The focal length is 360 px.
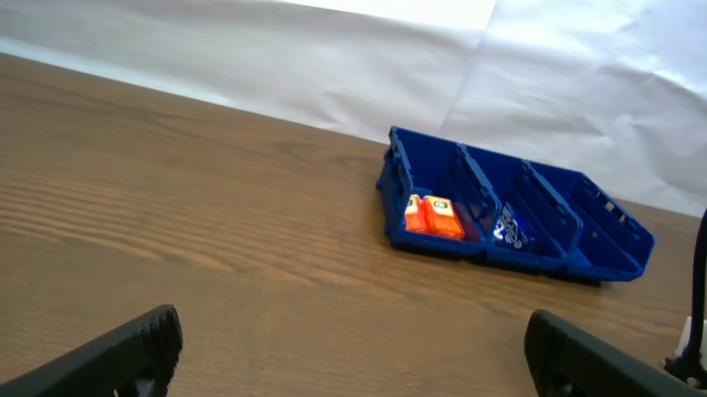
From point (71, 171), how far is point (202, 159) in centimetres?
13.4

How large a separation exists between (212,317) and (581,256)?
0.460 meters

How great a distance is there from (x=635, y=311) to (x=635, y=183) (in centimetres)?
38.7

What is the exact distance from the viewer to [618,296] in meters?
0.427

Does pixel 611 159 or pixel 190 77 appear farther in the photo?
pixel 611 159

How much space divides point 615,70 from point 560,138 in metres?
0.126

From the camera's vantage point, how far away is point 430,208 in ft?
1.362

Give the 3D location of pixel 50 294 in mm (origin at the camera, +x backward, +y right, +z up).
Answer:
(-254, -212, -69)

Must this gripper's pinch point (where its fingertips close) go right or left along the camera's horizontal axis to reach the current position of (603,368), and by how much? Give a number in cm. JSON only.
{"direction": "right", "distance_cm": 4.8}

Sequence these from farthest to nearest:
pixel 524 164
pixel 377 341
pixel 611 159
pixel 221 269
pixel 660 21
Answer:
pixel 611 159, pixel 660 21, pixel 524 164, pixel 221 269, pixel 377 341

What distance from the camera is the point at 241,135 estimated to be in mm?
523

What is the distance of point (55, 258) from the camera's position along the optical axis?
27.9 centimetres

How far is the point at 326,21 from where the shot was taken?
52.2 centimetres

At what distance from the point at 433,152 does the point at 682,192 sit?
1.927ft

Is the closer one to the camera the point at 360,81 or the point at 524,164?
the point at 524,164

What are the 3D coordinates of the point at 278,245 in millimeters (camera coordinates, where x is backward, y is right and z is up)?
(-354, -66, -45)

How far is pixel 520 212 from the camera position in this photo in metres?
0.469

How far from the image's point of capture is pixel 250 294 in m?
0.298

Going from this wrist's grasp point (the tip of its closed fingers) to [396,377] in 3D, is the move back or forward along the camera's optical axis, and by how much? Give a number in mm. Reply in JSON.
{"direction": "forward", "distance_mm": 171}

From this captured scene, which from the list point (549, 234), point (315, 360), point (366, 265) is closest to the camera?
point (315, 360)

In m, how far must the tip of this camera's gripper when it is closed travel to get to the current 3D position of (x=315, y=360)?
0.188

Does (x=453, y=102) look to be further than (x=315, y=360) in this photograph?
Yes

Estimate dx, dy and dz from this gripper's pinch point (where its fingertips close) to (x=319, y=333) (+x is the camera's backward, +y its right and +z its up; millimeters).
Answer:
(-187, -21, -71)

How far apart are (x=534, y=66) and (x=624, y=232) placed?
0.279m

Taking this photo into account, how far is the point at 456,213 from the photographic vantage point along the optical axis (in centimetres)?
43.1

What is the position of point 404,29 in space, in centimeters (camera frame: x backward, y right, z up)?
(-52.2, 8.6, 25.0)

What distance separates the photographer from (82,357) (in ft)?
0.231
